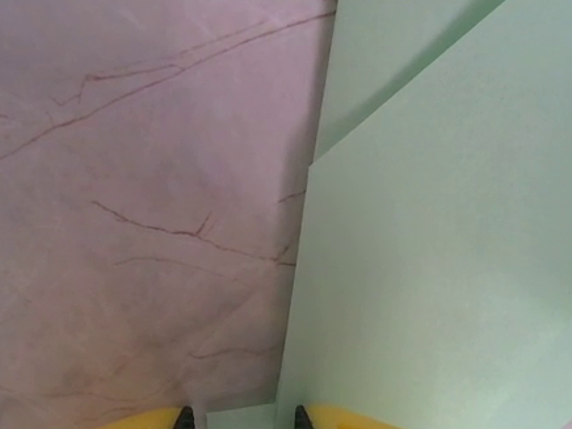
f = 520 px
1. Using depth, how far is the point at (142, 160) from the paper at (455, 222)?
About 5.5cm.
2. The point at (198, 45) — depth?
About 7.1cm.
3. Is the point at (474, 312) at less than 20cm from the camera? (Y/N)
Y.
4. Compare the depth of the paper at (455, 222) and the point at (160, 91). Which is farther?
The paper at (455, 222).
